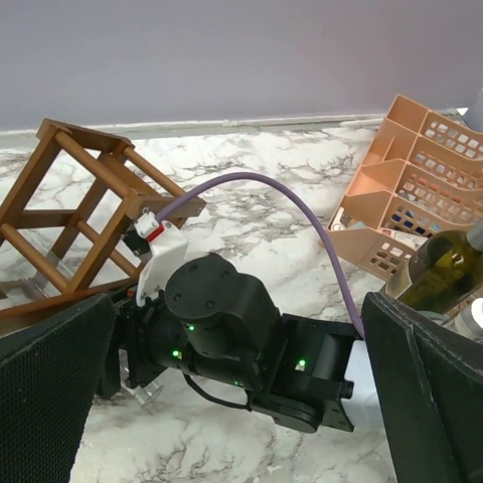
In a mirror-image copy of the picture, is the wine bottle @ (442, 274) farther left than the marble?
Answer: yes
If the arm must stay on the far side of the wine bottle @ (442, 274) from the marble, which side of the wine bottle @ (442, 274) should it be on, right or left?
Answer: right
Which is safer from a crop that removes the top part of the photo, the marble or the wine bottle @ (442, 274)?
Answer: the marble
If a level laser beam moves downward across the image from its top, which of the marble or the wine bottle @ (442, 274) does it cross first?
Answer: the wine bottle
